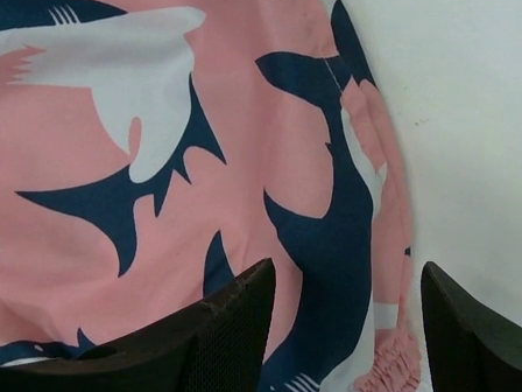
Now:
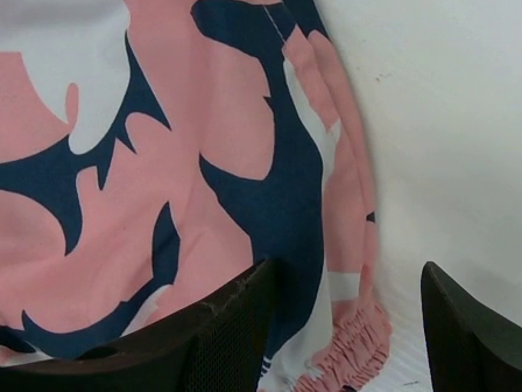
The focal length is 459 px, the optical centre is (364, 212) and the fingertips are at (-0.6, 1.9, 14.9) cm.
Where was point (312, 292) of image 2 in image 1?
[359, 322]
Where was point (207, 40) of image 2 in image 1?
[275, 89]
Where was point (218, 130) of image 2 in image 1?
[282, 171]
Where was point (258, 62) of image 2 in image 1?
[320, 111]
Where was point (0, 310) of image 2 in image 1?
[55, 327]
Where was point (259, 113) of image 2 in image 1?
[320, 158]
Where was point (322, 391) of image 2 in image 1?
out of view
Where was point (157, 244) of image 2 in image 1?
[209, 270]
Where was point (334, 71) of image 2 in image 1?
[381, 117]
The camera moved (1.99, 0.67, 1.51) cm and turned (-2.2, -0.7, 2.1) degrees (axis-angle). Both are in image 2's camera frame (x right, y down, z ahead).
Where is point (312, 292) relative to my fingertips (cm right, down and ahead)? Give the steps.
Match in image 1: (359, 322)
Lens distortion: small
Without the rotation = (359, 322) rotated by (2.2, 0.7, -2.1) degrees = (368, 304)
Parallax in x = 368 - 312 = 56 px
Pixels from centre = 368 - 364 = 4 px
Depth = (focal length * move right - pixels from centre * move ahead) / parallax = (459 * 1.99 - 4 * 1.51) / 56 = (913.41 - 6.04) / 56 = 907.37 / 56 = 16.2 cm
Right of the camera = (x - centre x) * depth / focal length = (312 - 364) * 16.2 / 459 = -1.8 cm
Down from the camera = (y - centre y) * depth / focal length = (292 - 212) * 16.2 / 459 = 2.8 cm
From the fingertips = (right, down, depth) - fingertips = (-1.8, 2.8, 16.2) - (-0.6, 1.9, 14.9) = (-1.2, 0.9, 1.3) cm
Between the fingers? maybe
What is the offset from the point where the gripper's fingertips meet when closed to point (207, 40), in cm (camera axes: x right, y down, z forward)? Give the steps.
Match in image 1: (275, 89)
Lens distortion: small
Without the rotation = (275, 89) rotated by (2.2, 0.7, -2.1) degrees = (275, 74)
Parallax in x = 275 - 207 = 68 px
Pixels from centre = 275 - 364 = -89 px
Depth = (focal length * move right - pixels from centre * move ahead) / parallax = (459 * 1.99 - (-89) * 1.51) / 68 = (913.41 - (-134.39)) / 68 = 1047.8 / 68 = 15.4 cm
Right of the camera = (x - centre x) * depth / focal length = (207 - 364) * 15.4 / 459 = -5.3 cm
Down from the camera = (y - centre y) * depth / focal length = (40 - 212) * 15.4 / 459 = -5.8 cm
From the fingertips = (right, down, depth) - fingertips = (-5.3, -5.8, 15.4) - (-0.6, 1.9, 14.9) = (-4.7, -7.7, 0.5) cm
Between the fingers? no
